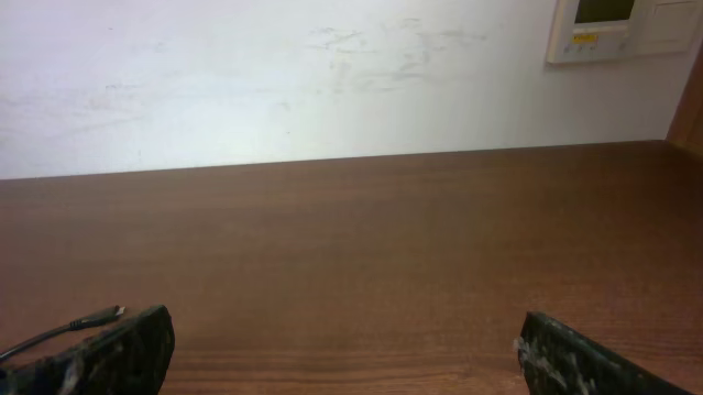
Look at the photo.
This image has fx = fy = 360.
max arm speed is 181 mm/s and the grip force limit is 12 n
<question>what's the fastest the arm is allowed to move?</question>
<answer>181 mm/s</answer>
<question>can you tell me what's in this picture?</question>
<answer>a mostly bare brown wood surface against a scuffed white wall, with a white device on the wall, a black cable at the left and two dark gripper fingers at the bottom.</answer>
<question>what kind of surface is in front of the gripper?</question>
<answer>a dark brown wooden surface</answer>
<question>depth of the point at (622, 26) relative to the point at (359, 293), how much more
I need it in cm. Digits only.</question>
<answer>19.5</answer>
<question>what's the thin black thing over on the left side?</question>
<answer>a cable with a plug on its end</answer>
